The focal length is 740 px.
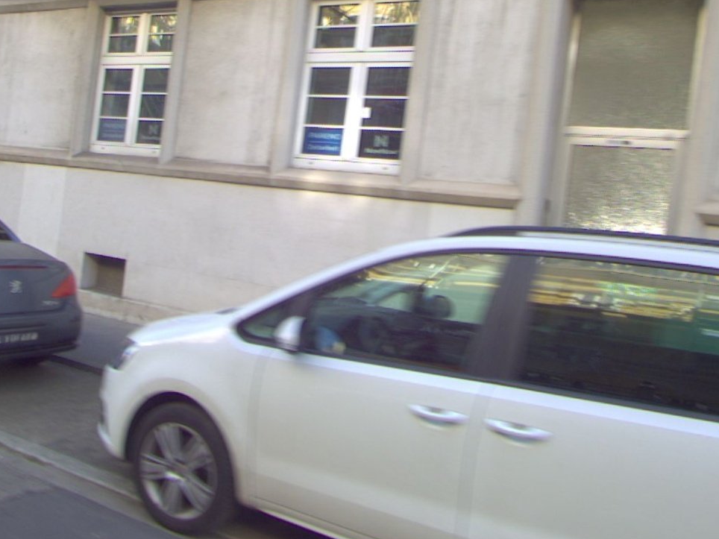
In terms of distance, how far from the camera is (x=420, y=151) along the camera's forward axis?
7.39 metres

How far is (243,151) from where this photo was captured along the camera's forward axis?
27.5 ft

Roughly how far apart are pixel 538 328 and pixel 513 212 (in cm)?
408

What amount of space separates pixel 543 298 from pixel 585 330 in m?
0.20

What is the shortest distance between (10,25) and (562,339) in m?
10.00

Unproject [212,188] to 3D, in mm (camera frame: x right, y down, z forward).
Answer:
(-1746, -925, 8525)

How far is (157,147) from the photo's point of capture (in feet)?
29.9

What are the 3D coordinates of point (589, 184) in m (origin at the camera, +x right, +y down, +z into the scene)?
(2.19, -0.79, 7.27)

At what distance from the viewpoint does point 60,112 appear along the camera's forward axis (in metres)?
9.69

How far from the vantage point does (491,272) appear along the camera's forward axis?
3250 mm

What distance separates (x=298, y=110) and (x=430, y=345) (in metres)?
4.21

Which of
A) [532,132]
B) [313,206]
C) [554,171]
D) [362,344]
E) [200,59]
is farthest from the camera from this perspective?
[200,59]

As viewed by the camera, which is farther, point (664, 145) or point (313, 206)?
point (313, 206)

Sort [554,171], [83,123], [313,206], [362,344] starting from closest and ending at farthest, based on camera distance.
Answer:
[362,344]
[554,171]
[313,206]
[83,123]

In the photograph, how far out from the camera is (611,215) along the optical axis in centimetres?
718

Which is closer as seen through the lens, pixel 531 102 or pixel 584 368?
pixel 584 368

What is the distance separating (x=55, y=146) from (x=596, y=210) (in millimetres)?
6944

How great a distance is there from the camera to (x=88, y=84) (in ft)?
30.9

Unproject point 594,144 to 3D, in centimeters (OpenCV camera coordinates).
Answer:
(224, -117, 726)

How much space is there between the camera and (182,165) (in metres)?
8.68

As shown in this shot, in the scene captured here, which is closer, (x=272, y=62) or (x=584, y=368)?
(x=584, y=368)

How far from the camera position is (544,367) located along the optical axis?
9.91 ft

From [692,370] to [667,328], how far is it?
0.55ft
